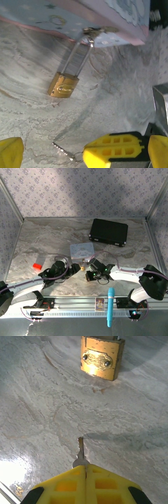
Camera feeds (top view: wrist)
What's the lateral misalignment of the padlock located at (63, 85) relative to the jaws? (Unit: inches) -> For the padlock located at (63, 85): 0.9 inches left.
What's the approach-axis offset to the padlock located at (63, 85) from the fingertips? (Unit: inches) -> About 2.8 inches along the axis.
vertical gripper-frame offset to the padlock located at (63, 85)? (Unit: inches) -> 0.4 inches up.
